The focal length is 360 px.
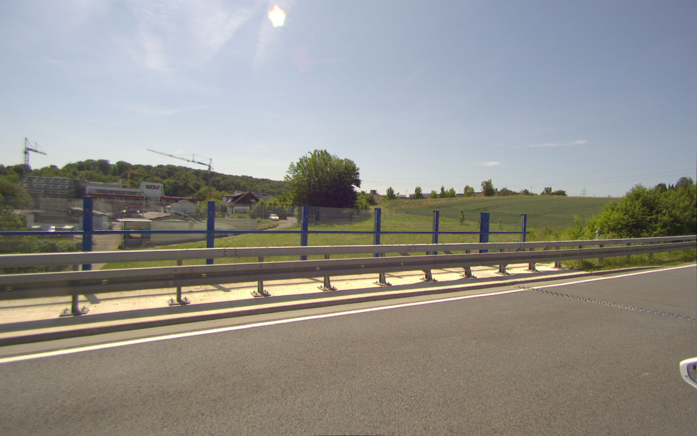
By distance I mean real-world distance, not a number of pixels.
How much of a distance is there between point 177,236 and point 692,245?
73.5 m

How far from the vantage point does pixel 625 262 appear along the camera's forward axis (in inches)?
480

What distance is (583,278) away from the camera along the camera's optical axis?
9.14 metres

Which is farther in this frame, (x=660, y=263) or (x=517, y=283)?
(x=660, y=263)

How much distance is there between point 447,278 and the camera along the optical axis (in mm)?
8205

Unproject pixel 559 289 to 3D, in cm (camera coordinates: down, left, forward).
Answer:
(144, -457, 784)

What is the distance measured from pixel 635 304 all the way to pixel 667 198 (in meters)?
47.1

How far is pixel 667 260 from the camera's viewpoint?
44.8 ft

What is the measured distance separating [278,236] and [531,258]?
58.2 meters

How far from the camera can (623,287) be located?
794cm

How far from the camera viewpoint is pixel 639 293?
7.51m

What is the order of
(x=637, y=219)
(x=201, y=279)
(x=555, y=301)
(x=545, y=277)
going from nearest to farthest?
(x=201, y=279) < (x=555, y=301) < (x=545, y=277) < (x=637, y=219)

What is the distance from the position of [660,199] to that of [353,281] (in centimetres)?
4850

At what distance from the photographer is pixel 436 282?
25.8 feet

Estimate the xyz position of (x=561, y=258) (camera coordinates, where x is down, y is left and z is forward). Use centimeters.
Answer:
(117, -666, 1131)

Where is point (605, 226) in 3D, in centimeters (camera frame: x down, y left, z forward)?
(70, -3005, 4225)

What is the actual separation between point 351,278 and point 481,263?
186 inches

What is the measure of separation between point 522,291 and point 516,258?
89.2 inches

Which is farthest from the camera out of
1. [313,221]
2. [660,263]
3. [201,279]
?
[313,221]

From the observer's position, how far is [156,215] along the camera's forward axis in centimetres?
7582

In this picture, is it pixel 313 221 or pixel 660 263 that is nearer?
pixel 660 263

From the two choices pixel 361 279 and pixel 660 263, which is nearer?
pixel 361 279

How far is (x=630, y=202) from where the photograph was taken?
139 ft
